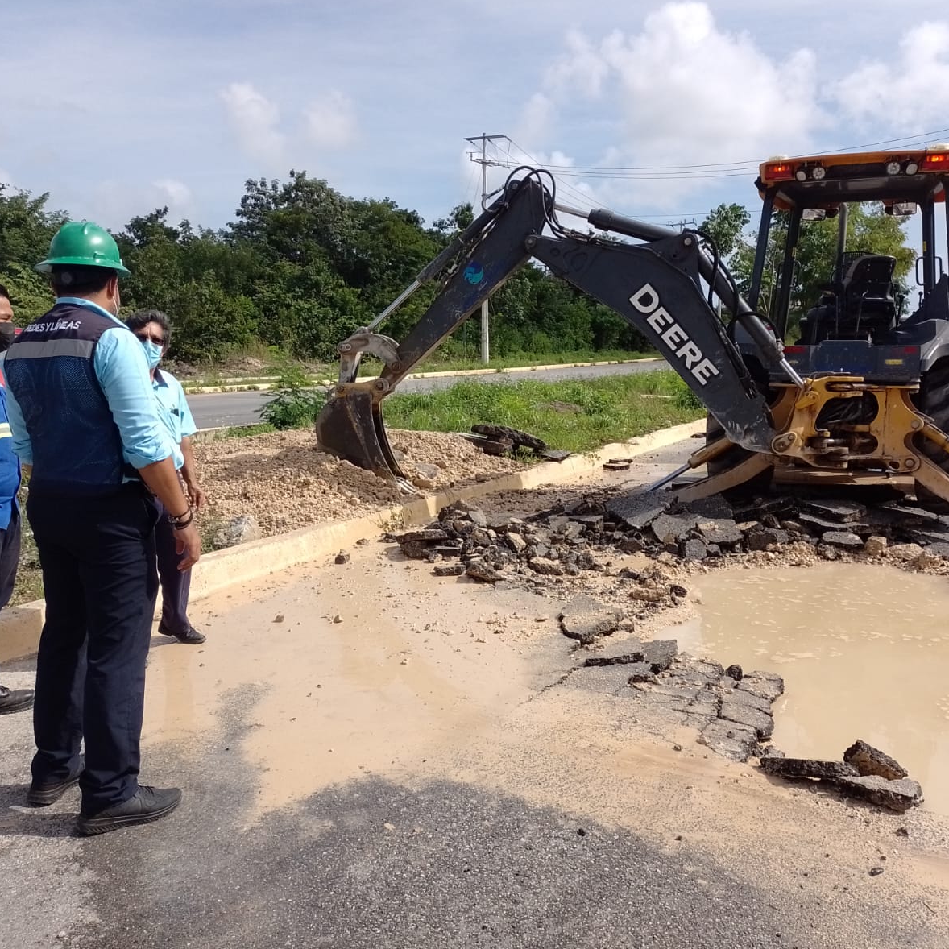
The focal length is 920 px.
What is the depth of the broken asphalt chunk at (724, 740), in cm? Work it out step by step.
Edge pixels: (703, 728), (755, 750)
Actual span ≈ 23.2 cm
Span in the image = √((755 − 703)² + (750 − 728)²) = 56 px
Depth = focal length × actual span / span in the image = 920 × 23.2 / 56 = 381.1 cm
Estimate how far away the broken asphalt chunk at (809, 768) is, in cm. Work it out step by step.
Edge pixels: (760, 765), (858, 773)
Actual span ≈ 36.9 cm
Span in the image = √((858 − 760)² + (773 − 765)²) = 98 px
Depth = focal length × actual span / span in the image = 920 × 36.9 / 98 = 346.4 cm
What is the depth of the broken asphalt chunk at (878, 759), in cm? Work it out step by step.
Edge pixels: (847, 747), (904, 778)
Actual span ≈ 24.6 cm
Span in the image = √((904 − 847)² + (778 − 747)²) = 65 px
Depth = focal length × actual span / span in the image = 920 × 24.6 / 65 = 348.2 cm
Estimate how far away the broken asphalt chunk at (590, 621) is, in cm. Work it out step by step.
Edge pixels: (564, 607), (617, 630)
Actual span ≈ 32.3 cm
Span in the image = √((617 − 564)² + (630 − 607)²) = 58 px
Depth = focal length × actual span / span in the image = 920 × 32.3 / 58 = 512.3 cm
